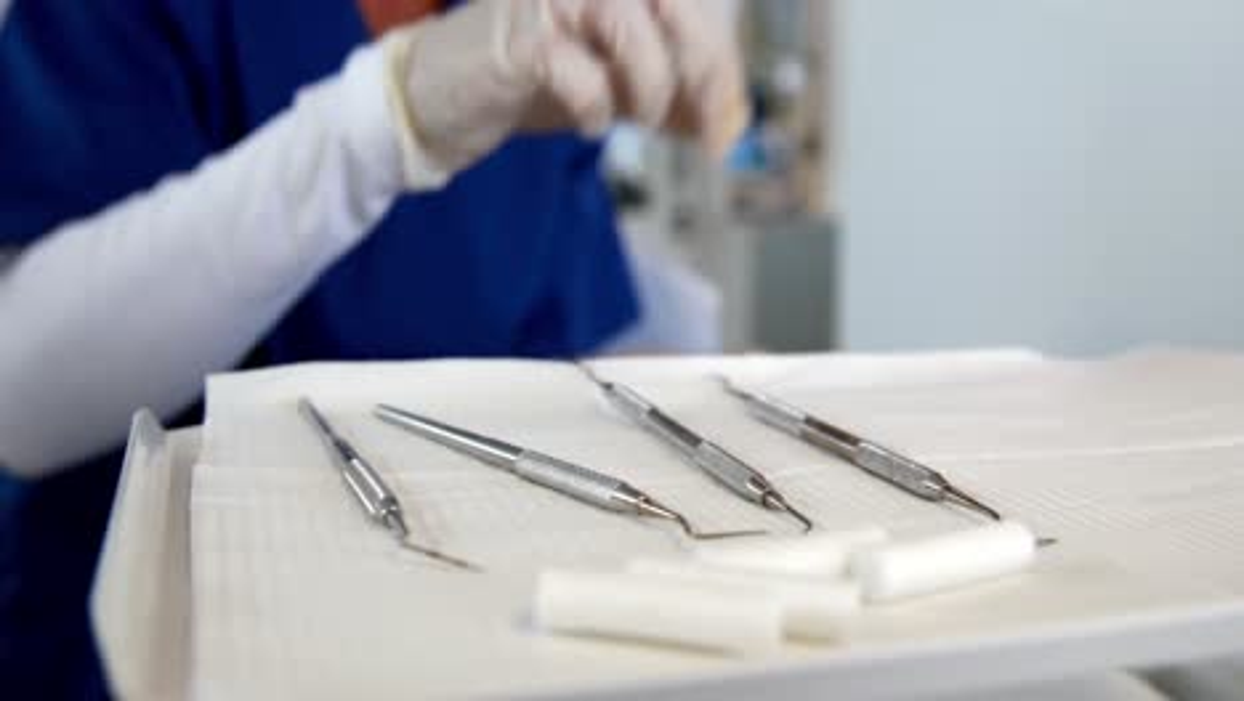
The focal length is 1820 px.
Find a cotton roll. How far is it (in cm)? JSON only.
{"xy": [660, 612], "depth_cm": 40.6}
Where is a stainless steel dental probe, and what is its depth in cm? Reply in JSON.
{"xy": [546, 471], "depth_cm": 53.1}
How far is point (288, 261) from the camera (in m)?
0.792
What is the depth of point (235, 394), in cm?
62.0
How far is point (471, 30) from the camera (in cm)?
75.8
